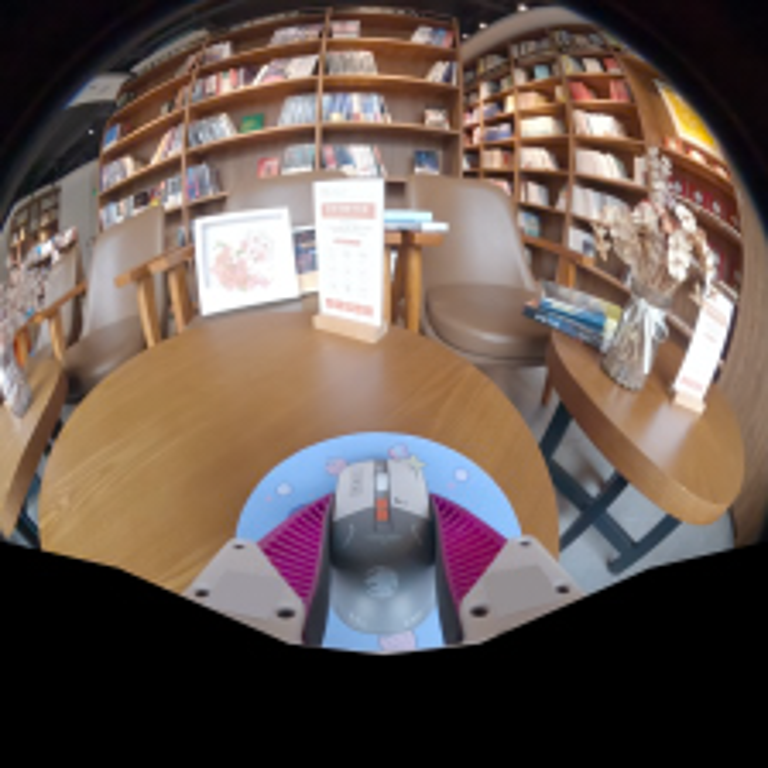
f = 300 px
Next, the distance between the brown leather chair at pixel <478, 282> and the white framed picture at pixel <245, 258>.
around 0.782 m

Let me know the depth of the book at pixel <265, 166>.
around 1.442 m

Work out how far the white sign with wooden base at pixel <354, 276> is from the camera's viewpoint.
around 0.374 m

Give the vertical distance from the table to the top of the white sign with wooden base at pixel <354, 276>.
around 0.204 m

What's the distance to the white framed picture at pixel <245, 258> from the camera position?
around 0.720 m

